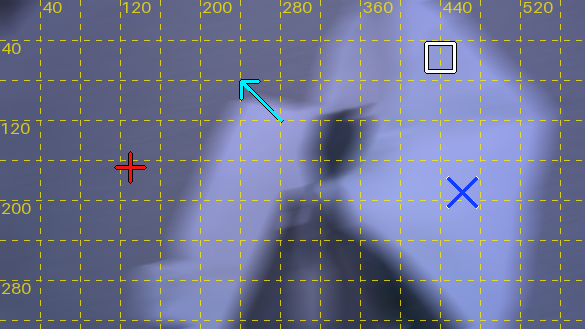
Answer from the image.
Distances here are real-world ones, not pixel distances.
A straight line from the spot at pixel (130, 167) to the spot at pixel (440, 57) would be 10 inches long.
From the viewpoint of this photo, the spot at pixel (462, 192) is 6 inches away.
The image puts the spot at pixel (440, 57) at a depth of 6 inches.
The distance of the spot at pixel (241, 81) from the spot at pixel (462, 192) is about 8 inches.
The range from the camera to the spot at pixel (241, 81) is 10 inches.
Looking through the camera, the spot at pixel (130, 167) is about 9 inches away.
